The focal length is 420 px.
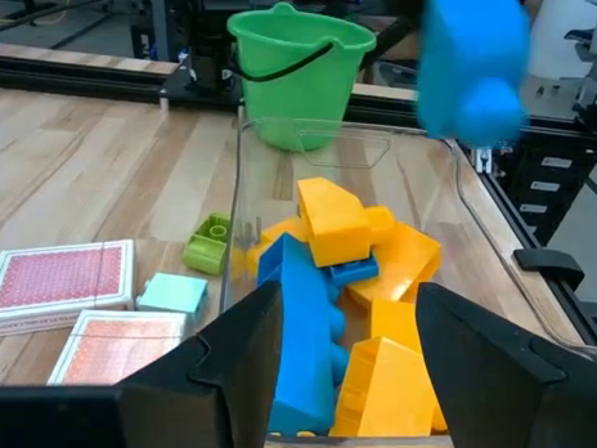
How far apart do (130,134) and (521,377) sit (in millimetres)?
534

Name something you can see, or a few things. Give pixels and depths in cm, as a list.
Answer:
- long blue brick [304, 336]: 23.9 cm

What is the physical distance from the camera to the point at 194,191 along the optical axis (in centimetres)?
43.2

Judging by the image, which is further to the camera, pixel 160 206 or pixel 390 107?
pixel 390 107

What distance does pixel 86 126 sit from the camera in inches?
20.74

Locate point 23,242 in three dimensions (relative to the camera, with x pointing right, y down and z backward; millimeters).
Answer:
(-224, 15, -348)

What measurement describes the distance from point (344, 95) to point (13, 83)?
0.466m

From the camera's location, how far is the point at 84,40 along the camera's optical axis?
3524 millimetres

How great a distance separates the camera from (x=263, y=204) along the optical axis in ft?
1.388

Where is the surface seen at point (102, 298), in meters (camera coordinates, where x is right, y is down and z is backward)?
(-0.131, 0.050, -0.283)

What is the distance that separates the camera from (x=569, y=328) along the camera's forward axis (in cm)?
32.2

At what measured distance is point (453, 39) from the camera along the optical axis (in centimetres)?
16.9

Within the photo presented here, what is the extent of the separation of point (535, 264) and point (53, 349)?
392mm

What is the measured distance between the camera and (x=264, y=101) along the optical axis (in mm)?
476

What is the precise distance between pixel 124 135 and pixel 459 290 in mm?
419

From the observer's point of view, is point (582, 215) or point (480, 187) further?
point (582, 215)

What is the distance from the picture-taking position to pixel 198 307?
0.296m

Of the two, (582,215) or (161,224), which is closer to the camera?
(161,224)
